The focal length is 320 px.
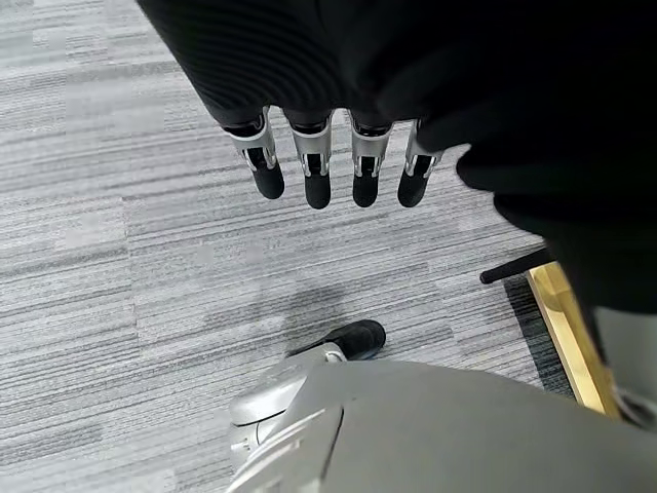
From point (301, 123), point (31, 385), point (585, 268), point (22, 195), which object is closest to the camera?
point (585, 268)

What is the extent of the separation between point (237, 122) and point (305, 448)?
0.401 ft

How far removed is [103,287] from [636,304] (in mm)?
665

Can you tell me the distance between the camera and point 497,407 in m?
0.108

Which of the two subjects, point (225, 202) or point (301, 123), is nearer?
point (301, 123)

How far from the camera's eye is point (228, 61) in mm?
73

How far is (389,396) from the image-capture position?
13.8 cm

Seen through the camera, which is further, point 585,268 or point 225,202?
point 225,202

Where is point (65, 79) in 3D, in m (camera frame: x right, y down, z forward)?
(-0.543, -0.372, 0.641)

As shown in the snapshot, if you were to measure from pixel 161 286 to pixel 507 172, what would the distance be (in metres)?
0.601

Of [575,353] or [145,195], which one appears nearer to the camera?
[575,353]

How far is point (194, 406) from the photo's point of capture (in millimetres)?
520

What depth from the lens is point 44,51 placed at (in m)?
0.655

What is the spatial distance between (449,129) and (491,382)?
103 mm

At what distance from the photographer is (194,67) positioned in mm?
77

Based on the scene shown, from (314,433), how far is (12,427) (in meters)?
0.627

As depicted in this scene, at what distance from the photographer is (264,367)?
0.541 meters

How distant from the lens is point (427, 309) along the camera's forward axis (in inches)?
23.50

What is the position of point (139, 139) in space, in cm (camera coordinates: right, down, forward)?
(-37.9, -24.3, 62.3)

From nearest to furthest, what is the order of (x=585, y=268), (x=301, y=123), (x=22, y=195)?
(x=585, y=268), (x=301, y=123), (x=22, y=195)

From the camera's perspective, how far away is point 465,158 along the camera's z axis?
6.9cm

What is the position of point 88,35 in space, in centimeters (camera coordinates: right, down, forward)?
(-52.6, -48.9, 67.9)

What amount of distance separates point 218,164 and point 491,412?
641 mm
